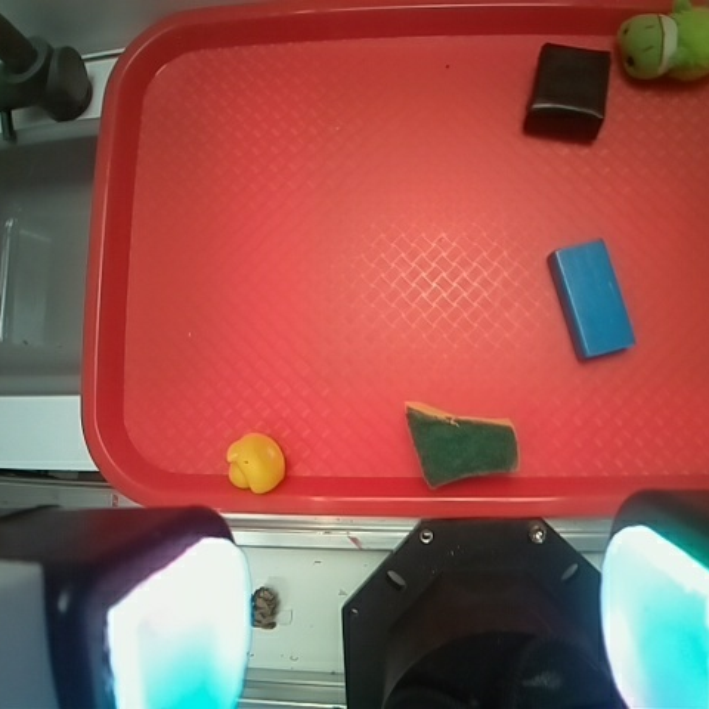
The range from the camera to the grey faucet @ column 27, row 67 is 0.29m.
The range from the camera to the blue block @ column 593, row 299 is 0.27m.
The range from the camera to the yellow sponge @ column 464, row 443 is 0.26m.
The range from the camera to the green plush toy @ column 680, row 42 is 0.27m.
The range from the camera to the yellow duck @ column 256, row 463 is 0.26m.
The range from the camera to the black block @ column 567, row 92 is 0.28m.
